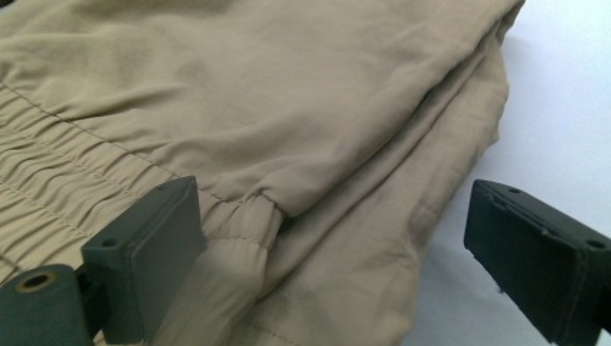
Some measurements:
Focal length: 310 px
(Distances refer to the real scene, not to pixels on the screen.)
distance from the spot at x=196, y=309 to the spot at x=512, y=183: 12.7 centimetres
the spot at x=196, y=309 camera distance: 8.6 centimetres
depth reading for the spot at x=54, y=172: 12.8 centimetres
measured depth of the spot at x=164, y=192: 8.2 centimetres
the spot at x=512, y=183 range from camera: 12.8 centimetres
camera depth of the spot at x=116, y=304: 5.9 centimetres
